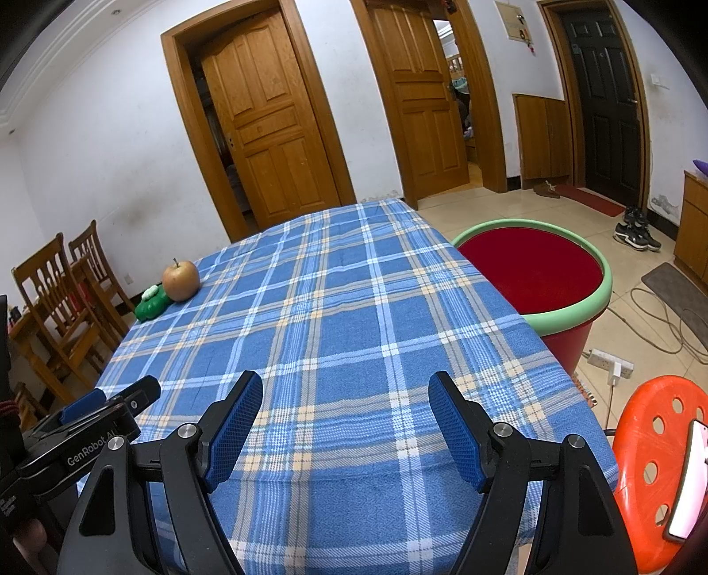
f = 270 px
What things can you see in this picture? There is a table with a checked cloth, a round fruit-like object, a green item, wooden chairs, a large tub, an orange stool with a phone on it, a power strip, shoes, mats, doors and a black robot gripper.
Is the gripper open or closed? It is open.
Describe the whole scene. A robot gripper reaches over a table covered with a blue checked cloth in a home with white walls and a tiled floor. A round tan fruit-like object and a green item sit near the far left edge of the table, with wooden chairs beyond them. To the right are a red tub with a green rim, an orange stool with a phone on it, and shoes near a dark door.
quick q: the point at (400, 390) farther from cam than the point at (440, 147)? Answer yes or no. No
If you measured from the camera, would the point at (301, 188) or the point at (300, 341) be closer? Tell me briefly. Looks like the point at (300, 341).
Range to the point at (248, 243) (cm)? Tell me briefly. Around 52.9 cm.
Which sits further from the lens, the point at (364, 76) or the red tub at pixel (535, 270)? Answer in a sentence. I think the point at (364, 76).
